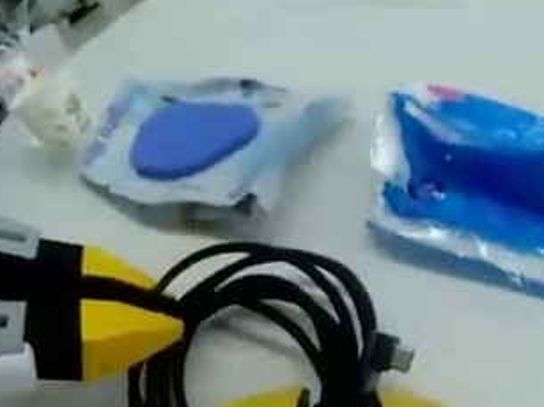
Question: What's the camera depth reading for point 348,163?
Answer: Depth: 20.6 cm.

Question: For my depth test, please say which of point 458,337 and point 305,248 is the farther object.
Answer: That's point 305,248.

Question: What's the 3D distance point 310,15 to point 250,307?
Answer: 33.5 cm

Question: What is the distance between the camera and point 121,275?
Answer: About 15.3 cm from the camera.

